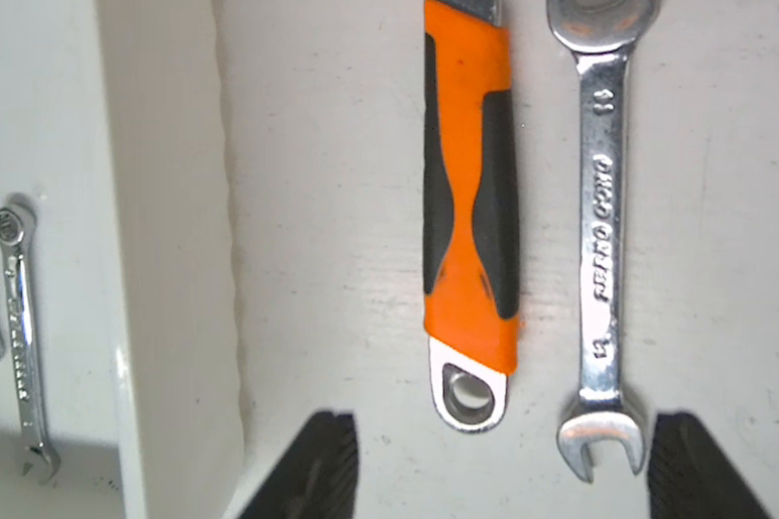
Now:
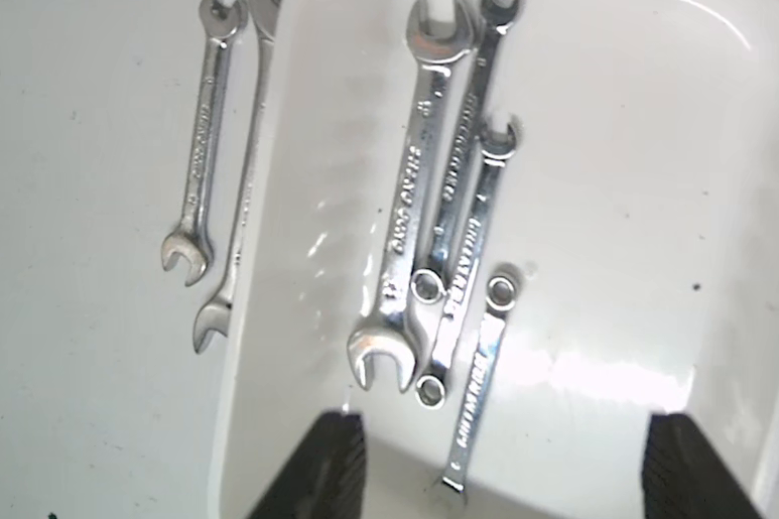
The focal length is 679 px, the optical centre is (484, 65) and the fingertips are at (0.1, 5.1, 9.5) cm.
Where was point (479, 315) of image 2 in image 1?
[0, 256]
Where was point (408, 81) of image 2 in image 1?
out of view
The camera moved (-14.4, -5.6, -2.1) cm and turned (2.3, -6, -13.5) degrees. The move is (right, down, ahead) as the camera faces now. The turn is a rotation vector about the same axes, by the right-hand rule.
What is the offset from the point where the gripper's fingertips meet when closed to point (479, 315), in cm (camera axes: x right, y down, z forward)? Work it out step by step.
Match in image 1: (0, 256)
Lens distortion: small
Corrected for the turn = (0, 256) rotated by (-2.3, 6, 13.5) degrees = (65, 168)
Shift in x = 65 - 479 = -414 px
Pixels from centre = 65 - 484 = -419 px
Depth = (focal length × move right - pixels from centre × move ahead) / shift = (679 × (-14.4) - (-419) × (-2.1)) / (-414) = (-9777.6 - 879.9) / (-414) = -10657.5 / (-414) = 25.7 cm
Right of the camera ≈ -0.2 cm
Down from the camera ≈ 8.9 cm
Offset = (right, down, depth) - fingertips = (-0.2, 8.9, 25.7) - (0.1, 5.1, 9.5) = (-0.3, 3.8, 16.2) cm
Would the fingertips close on that exact spot? no
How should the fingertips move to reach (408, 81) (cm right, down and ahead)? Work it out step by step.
Match in image 1: out of view, so can't triangulate
Depth by eye ≈ 26.3 cm
Right of the camera = (x - centre x) × depth / focal length = (408 - 484) × 26.3 / 679 = -2.9 cm
Down from the camera = (y - centre y) × depth / focal length = (81 - 65) × 26.3 / 679 = 0.6 cm
Offset = (right, down, depth) - fingertips = (-2.9, 0.6, 26.3) - (0.1, 5.1, 9.5) = (-3.0, -4.5, 16.8) cm
Would the fingertips close on that exact spot? no
